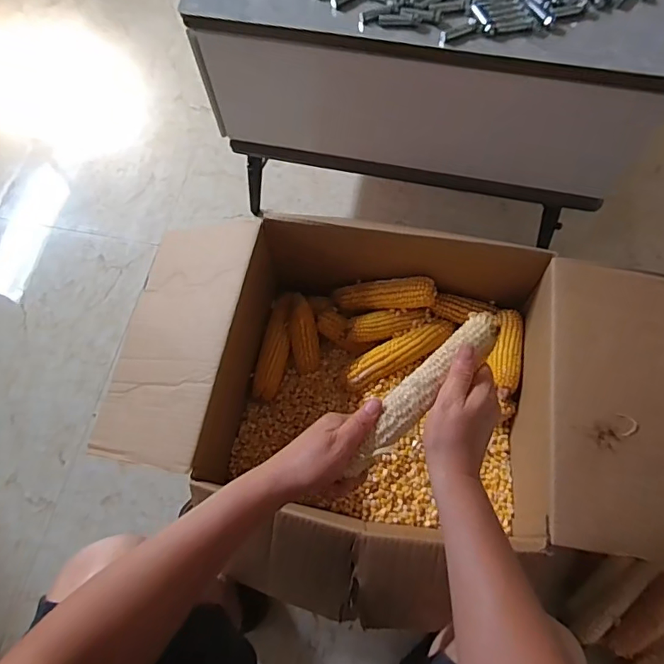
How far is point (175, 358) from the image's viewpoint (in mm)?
712

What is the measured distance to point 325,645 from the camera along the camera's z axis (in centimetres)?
80.9

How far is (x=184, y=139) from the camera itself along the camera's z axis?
3.955 feet

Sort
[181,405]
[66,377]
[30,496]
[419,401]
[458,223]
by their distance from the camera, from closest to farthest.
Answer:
[419,401]
[181,405]
[30,496]
[66,377]
[458,223]

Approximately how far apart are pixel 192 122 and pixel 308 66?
1.437 feet

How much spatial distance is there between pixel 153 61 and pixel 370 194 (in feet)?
2.416

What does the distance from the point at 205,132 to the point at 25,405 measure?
28.85 inches

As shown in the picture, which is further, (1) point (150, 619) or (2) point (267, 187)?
(2) point (267, 187)

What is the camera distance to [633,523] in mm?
583

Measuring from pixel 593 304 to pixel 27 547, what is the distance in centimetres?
101.1

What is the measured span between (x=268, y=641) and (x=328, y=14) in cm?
95.4

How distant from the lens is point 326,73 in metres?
0.896

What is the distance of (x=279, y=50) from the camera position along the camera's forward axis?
83.5cm

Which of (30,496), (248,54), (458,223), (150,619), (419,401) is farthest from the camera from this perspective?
(458,223)

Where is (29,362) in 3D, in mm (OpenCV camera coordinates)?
(-625, 62, 1016)

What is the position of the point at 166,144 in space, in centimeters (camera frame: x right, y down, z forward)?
(-41.0, -46.5, 121.6)

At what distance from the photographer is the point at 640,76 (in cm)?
60.9

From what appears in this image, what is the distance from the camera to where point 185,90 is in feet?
4.148

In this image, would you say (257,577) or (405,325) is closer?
(257,577)

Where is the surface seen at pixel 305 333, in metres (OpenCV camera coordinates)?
(-0.048, 0.002, 0.891)

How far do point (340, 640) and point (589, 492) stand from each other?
0.483 m

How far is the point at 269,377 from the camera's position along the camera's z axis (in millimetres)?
875

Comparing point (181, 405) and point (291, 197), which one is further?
point (291, 197)
